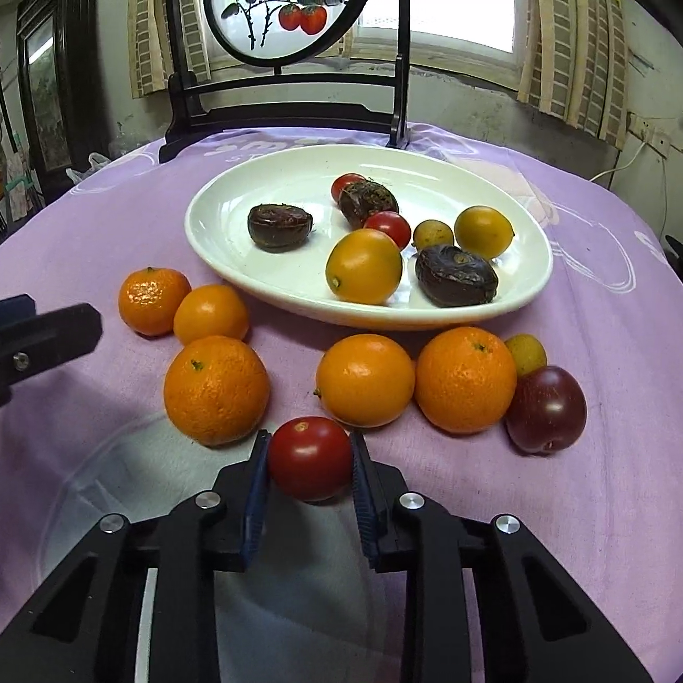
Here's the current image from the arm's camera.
Q1. If the robot was trying to centre the dark purple plum, did its aim overshoot to the right?
A1. no

Q2. Sweeping the dark purple plum away from the red tomato at [310, 458] means moving it which way in the image, left or right?
A2. right

Q3. Hooking the small yellow-green fruit at [526, 353] and towing it rightward across the picture would take it which way, toward the centre or away from the centre?
A3. away from the centre

Q4. Would the red tomato at [310, 458] have to shift left in the image to move horizontally toward the small yellow-green fruit at [526, 353]?
A4. no

